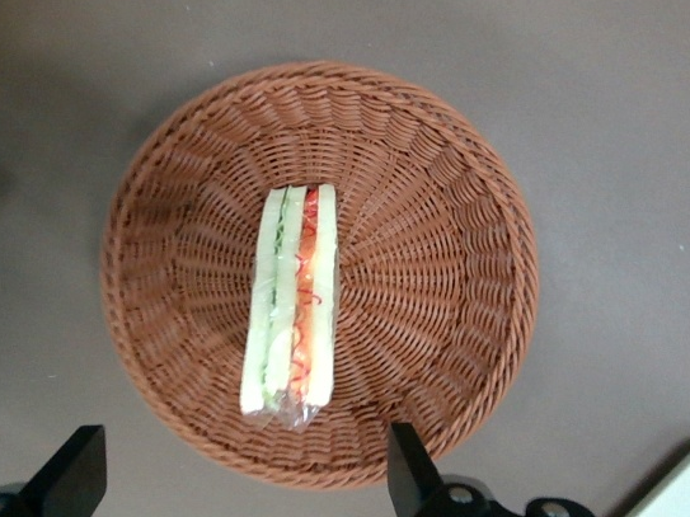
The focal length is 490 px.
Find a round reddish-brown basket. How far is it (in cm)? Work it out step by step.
Location: (441, 245)
Edge pixels: (117, 349), (521, 200)
Span in pixels = √((521 - 117)² + (349 - 200)²) = 431 px
Physical span ≈ 29.2 cm
Distance from the camera = focal length · physical span / span in pixels = 490 · 29.2 / 431 = 33.2 cm
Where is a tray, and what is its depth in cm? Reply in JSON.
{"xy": [683, 499], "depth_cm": 38.1}
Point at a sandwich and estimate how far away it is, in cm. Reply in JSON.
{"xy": [292, 302], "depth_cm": 28.7}
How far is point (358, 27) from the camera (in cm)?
34.9
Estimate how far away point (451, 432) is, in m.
0.33
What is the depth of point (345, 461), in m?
0.36
